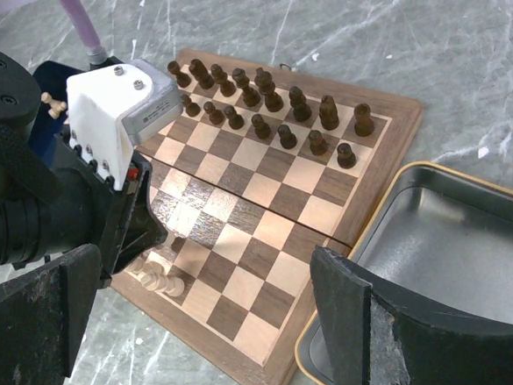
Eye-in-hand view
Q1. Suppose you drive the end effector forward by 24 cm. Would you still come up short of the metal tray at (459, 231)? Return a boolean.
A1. false

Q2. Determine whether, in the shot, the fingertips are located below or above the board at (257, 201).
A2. The fingertips appear below the board at (257, 201) in the shot.

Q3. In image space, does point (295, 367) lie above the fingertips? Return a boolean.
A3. False.

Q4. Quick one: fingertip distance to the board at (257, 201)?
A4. Approximately 21.9 cm.

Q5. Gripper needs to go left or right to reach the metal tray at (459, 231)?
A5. I'd say right.

